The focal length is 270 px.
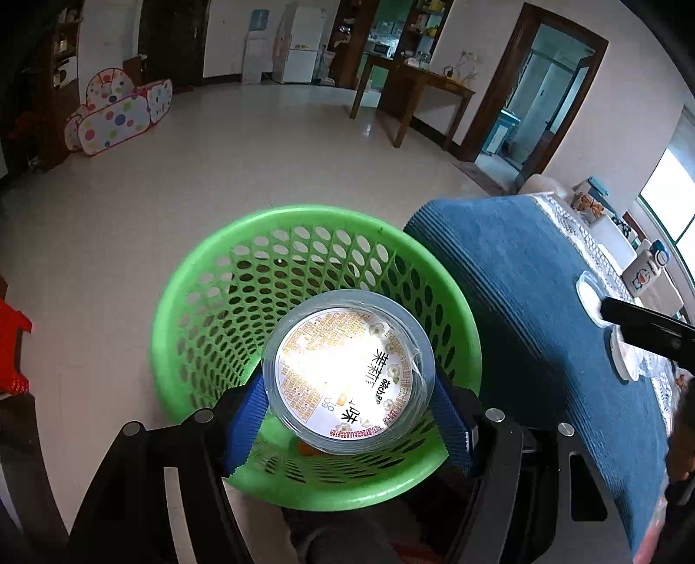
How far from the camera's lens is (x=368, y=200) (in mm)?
1471

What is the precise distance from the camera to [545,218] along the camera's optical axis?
38.1 centimetres

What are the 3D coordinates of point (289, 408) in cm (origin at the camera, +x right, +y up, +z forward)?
(-2.2, -4.3, 9.3)

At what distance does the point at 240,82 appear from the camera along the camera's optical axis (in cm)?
290.3

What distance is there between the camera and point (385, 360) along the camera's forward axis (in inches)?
3.97

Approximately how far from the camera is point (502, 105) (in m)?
1.83

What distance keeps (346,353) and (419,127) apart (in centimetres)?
329.9

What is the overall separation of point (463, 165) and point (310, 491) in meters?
2.88

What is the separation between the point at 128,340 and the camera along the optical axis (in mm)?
708

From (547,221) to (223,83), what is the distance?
4.54 meters

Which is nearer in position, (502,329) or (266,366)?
(266,366)

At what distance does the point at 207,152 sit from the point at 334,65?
131.53 inches

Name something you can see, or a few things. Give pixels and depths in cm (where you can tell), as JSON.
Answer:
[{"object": "water dispenser", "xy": [253, 57]}, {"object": "polka-dot play tent", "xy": [117, 115]}, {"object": "round clear-lidded snack cup", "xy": [347, 372]}, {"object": "pale tiled floor", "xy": [217, 164], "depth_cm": 140.1}, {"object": "white fridge", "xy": [299, 54]}, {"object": "wooden table", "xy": [417, 93], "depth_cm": 165.2}]

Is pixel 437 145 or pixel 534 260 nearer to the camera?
pixel 534 260

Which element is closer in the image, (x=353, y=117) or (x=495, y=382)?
(x=495, y=382)

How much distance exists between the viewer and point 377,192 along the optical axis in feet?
5.07

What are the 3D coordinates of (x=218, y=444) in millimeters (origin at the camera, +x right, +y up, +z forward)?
(-36, -42, 60)

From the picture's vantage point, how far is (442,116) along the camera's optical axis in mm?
2273
